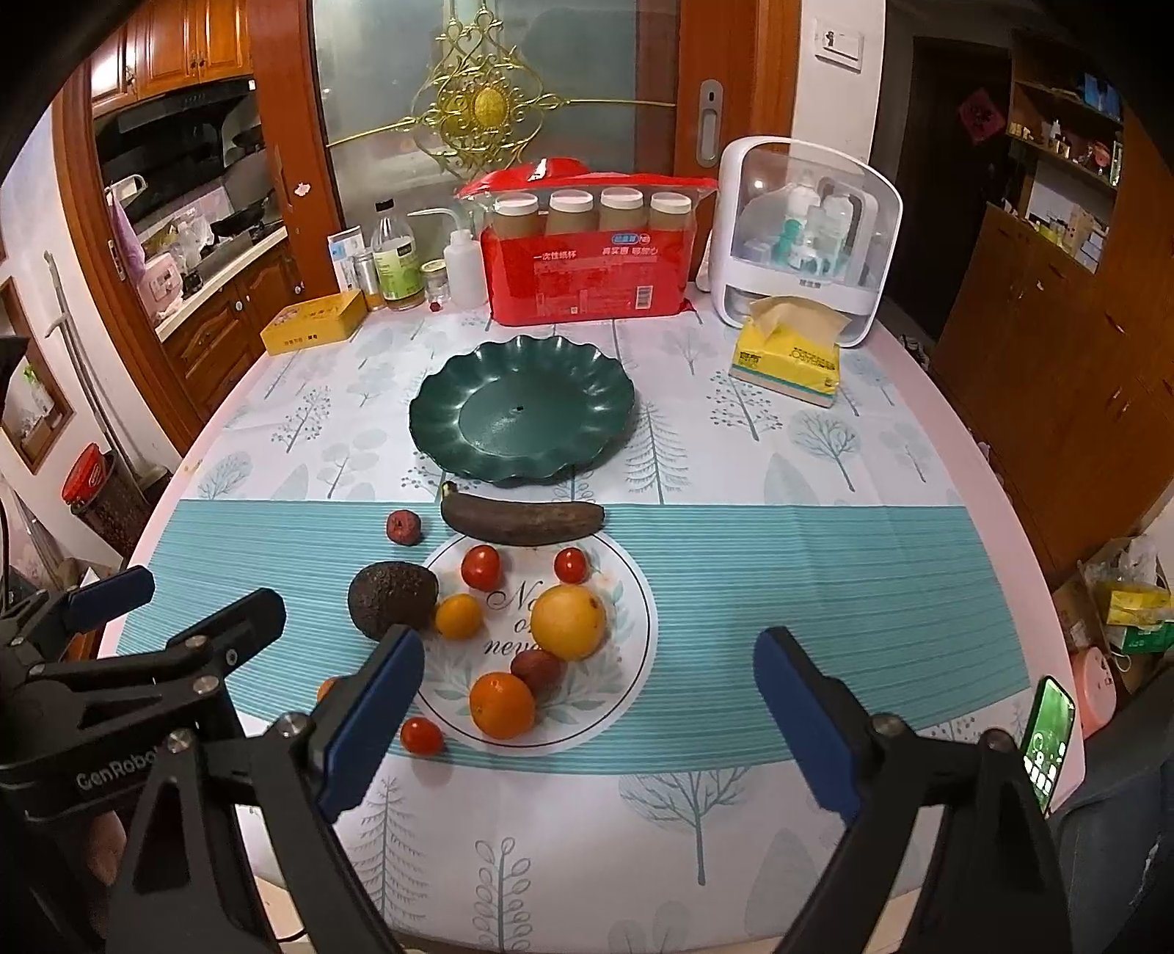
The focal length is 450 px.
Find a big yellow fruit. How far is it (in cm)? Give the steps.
Position in the image: (569, 617)
Edges: (568, 584), (568, 660)
Apparent size = 660 - 584 = 76 px
Real size: about 5.2 cm
Depth = focal length * real size / apparent size = 450 * 5.2 / 76 = 30.8 cm
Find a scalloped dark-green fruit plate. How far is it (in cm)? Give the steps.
Position in the image: (527, 409)
Edges: (409, 417), (634, 398)
Apparent size = sqrt((634 - 409)^2 + (417 - 398)^2) = 226 px
Real size: about 24.0 cm
Depth = focal length * real size / apparent size = 450 * 24.0 / 226 = 47.8 cm
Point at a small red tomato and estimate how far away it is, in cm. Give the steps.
Position in the image: (483, 564)
Edges: (481, 544), (481, 590)
Apparent size = 590 - 544 = 46 px
Real size: about 3.5 cm
Depth = focal length * real size / apparent size = 450 * 3.5 / 46 = 34.2 cm
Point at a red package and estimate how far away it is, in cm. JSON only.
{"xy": [629, 273], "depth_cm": 54.7}
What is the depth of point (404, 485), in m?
0.418
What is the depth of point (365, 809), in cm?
23.3
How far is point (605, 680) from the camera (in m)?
0.302
